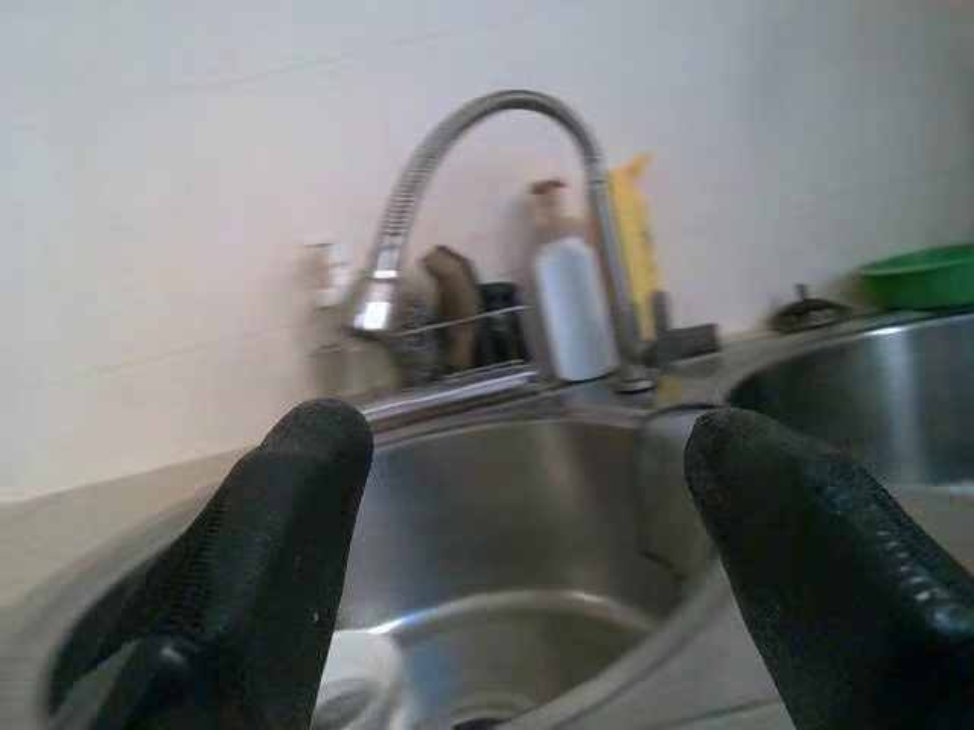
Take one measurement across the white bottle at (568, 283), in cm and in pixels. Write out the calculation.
Actual size ~ 18.9 cm
Edges: (548, 182), (588, 379)
Size in the image = sqrt((588 - 548)**2 + (379 - 182)**2) = 201 px
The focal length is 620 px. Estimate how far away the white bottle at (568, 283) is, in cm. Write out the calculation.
Distance from the camera = focal length * actual size / size in the image = 620 * 18.9 / 201 = 58.3 cm
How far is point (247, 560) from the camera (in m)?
0.060
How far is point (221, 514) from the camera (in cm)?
6.6
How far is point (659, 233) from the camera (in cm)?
63.3
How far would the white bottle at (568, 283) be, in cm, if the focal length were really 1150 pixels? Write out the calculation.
Distance from the camera = focal length * actual size / size in the image = 1150 * 18.9 / 201 = 108.1 cm
